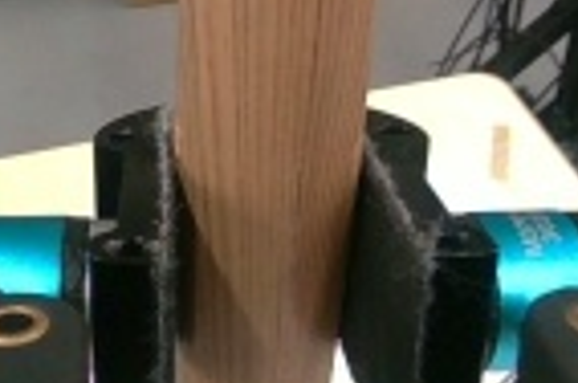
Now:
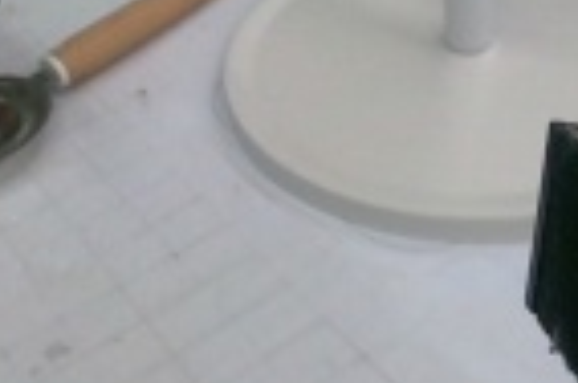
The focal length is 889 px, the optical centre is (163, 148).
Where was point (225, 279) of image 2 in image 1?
out of view
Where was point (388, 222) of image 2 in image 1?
out of view
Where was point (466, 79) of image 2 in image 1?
out of view
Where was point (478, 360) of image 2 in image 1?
out of view
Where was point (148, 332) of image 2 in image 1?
out of view
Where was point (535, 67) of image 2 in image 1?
out of view
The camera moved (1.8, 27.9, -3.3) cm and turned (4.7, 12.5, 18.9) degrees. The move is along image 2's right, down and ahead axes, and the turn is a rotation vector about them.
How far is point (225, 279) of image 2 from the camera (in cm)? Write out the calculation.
Match in image 1: out of view, so can't triangulate
Depth ≈ 31.2 cm
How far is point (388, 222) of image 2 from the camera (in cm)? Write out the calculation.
Match in image 1: out of view, so can't triangulate
Depth ≈ 31.2 cm
